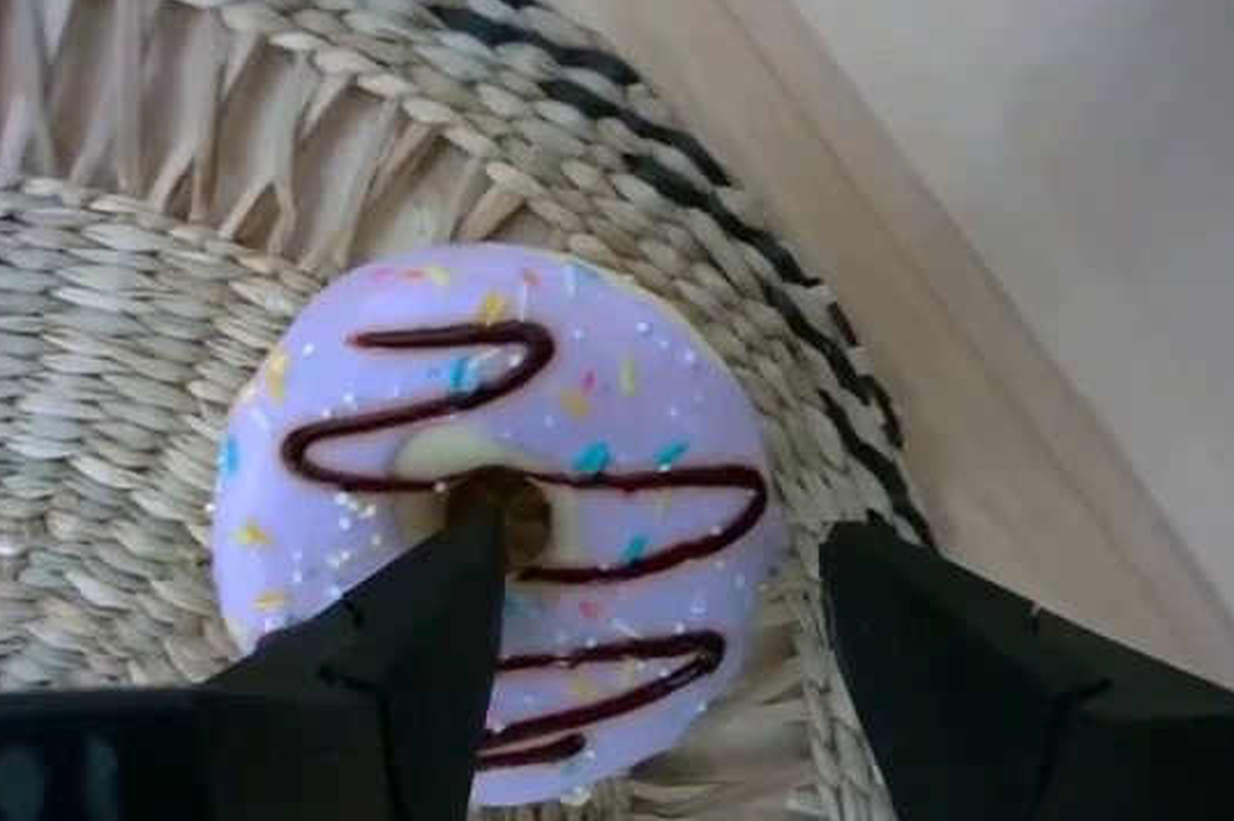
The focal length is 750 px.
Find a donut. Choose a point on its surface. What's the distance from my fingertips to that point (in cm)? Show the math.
Where the fingertips would meet: pixel (673, 542), depth ≈ 11.0 cm
Donut: pixel (483, 363), depth ≈ 9.8 cm
Ahead = object depth - fingertip depth = 9.8 - 11.0 = -1.2 cm
Right of the fingertips ≈ -2.6 cm
Down from the fingertips ≈ -2.5 cm
Straight-line distance = √(ahead² + right² + down²) = √((-1.2)² + (-2.6)² + (-2.5)²) = 3.8 cm
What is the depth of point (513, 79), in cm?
12.5
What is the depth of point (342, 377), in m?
0.099
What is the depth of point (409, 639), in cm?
6.6
